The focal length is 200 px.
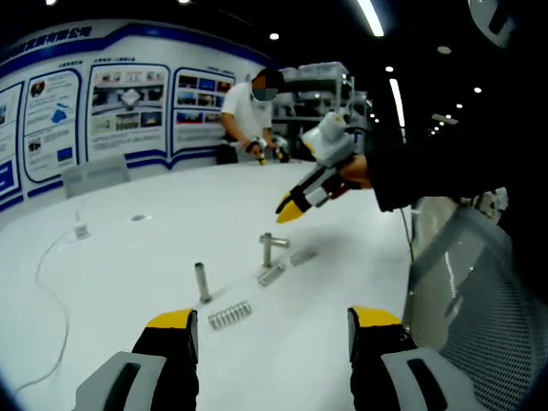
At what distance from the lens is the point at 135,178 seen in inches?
71.57

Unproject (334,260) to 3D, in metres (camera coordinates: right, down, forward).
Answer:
(0.110, 0.098, 0.344)

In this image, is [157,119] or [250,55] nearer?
[157,119]

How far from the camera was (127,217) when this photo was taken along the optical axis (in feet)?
1.49

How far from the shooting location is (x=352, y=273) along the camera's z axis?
306 mm

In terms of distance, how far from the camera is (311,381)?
13.4 cm

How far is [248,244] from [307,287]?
6.07 inches

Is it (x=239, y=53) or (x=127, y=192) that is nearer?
(x=127, y=192)

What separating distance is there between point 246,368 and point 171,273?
0.632 ft

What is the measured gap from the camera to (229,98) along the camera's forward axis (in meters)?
1.35

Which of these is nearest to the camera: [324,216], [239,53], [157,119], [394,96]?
[324,216]

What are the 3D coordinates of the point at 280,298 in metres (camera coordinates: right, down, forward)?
(0.009, 0.124, 0.250)

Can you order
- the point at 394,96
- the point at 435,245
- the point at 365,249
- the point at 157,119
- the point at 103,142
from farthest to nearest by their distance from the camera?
the point at 394,96 > the point at 157,119 > the point at 103,142 > the point at 365,249 > the point at 435,245

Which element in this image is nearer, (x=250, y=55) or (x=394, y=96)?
(x=250, y=55)

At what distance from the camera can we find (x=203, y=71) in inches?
80.58

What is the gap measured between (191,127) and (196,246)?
7.572 feet

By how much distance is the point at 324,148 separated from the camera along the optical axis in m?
0.30

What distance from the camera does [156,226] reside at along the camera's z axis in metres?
0.42

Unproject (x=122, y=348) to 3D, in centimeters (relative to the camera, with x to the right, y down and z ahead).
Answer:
(-16.7, 15.5, 13.1)

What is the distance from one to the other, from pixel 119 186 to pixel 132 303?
837 mm

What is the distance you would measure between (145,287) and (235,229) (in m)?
0.24

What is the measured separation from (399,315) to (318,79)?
259.2cm

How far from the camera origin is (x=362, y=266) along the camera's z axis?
322mm
